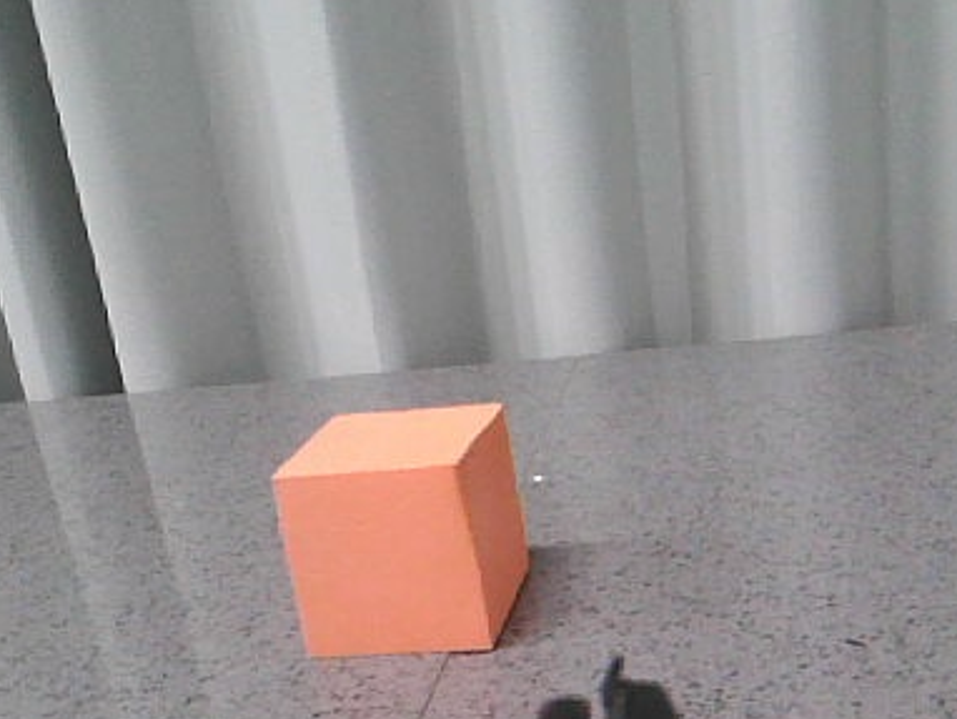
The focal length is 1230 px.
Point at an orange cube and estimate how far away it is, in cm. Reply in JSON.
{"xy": [402, 527], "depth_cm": 37.4}
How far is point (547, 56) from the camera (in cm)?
65.5
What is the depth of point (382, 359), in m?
0.724
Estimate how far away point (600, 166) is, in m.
0.680
